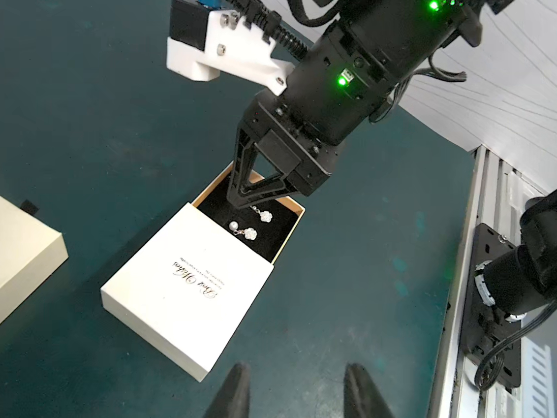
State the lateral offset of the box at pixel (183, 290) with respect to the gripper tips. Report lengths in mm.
left by 83

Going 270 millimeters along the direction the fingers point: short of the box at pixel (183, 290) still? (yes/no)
no

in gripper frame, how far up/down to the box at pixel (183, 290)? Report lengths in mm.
down by 77

